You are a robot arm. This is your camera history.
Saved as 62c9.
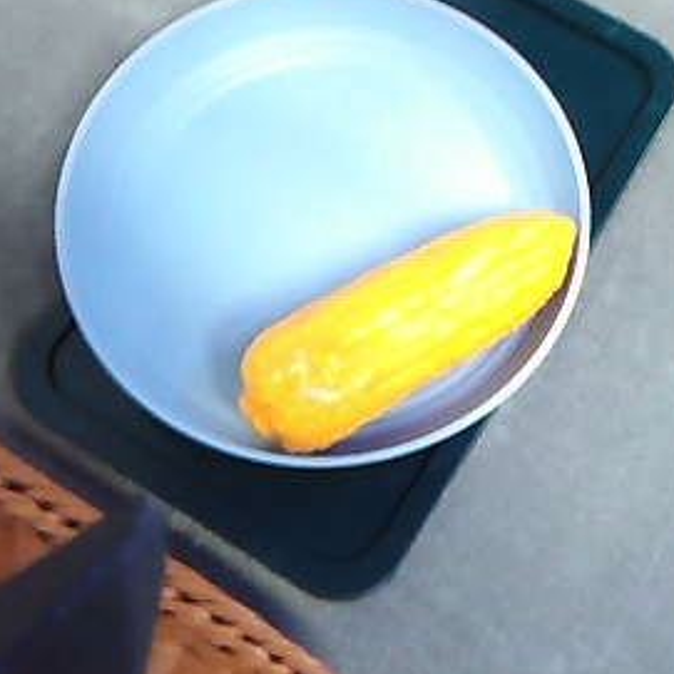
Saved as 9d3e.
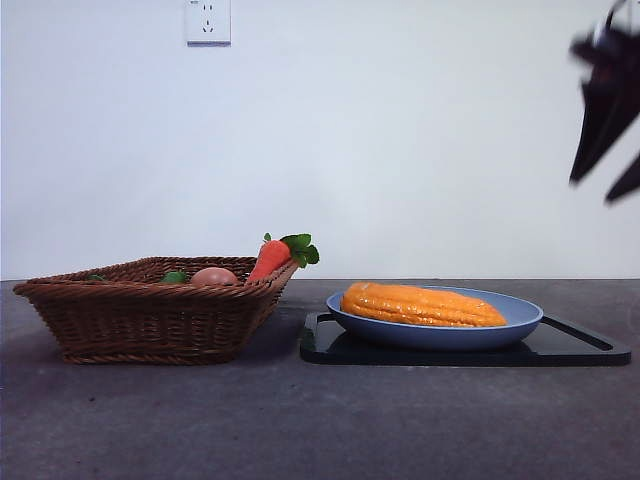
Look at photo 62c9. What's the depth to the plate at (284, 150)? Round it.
approx. 0.47 m
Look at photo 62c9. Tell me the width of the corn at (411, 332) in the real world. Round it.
approx. 0.05 m
